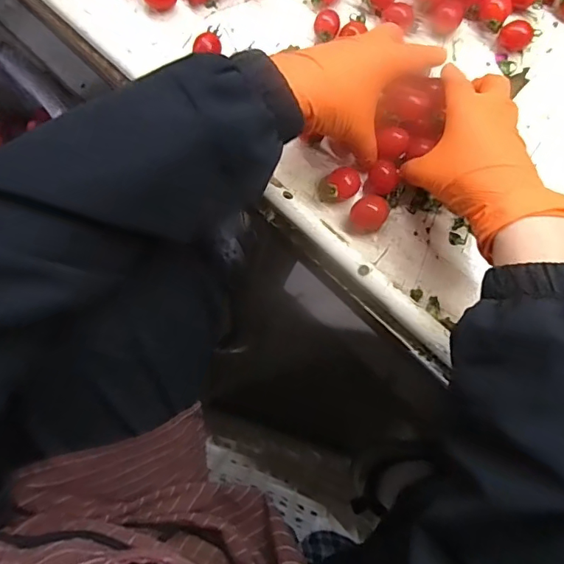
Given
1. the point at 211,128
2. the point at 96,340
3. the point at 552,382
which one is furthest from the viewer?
the point at 96,340

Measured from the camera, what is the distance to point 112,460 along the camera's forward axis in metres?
0.376

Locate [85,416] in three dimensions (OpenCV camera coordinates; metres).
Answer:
(-0.145, 0.097, 0.370)

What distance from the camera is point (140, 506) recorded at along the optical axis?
0.395 m

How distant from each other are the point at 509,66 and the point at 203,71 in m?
0.283

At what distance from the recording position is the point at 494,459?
24.3 cm

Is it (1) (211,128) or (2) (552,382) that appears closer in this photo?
(2) (552,382)

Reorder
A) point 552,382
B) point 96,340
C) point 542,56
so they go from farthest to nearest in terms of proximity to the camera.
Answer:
1. point 542,56
2. point 96,340
3. point 552,382

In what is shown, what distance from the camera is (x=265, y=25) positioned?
0.409m

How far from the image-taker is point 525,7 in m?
0.396

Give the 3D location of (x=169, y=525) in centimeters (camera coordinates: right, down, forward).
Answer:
(-9.0, 19.3, 41.1)

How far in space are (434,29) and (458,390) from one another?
1.010 ft

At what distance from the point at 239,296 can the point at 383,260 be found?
1.241 feet

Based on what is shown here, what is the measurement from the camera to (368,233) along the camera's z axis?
379mm

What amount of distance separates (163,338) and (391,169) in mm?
222

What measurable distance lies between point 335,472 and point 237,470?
0.237 meters

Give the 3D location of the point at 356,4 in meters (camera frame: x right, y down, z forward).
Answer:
(0.068, -0.255, 0.411)

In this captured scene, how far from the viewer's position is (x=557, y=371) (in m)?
0.223

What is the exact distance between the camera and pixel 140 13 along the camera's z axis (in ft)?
1.360

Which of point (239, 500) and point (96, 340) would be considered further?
point (239, 500)

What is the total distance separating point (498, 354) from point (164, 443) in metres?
0.273

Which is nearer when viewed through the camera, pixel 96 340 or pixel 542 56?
pixel 96 340

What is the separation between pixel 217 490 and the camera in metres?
0.435
